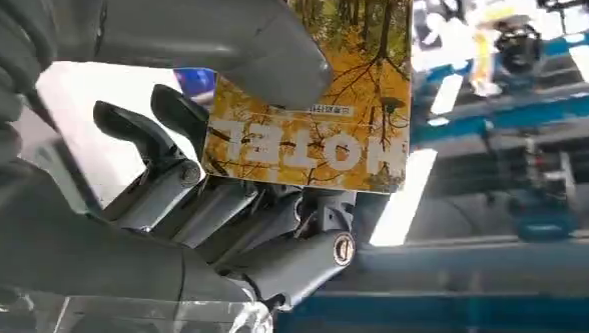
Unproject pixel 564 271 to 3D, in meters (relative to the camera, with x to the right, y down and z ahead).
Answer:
(1.185, 0.462, 1.837)

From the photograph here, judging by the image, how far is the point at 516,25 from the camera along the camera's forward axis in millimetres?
1586

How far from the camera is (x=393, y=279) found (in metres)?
2.265

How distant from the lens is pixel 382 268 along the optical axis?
232.1cm

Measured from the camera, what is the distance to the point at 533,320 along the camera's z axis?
181.0cm

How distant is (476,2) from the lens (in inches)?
61.61

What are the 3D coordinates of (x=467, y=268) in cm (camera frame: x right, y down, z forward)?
(83.8, 49.5, 206.2)

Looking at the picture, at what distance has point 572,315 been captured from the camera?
5.645ft

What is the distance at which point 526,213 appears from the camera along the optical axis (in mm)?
1771

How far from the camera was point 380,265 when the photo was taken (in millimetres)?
2310

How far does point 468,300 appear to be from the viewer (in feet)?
6.301

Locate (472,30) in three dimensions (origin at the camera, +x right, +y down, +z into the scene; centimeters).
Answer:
(70.2, -53.7, 165.5)
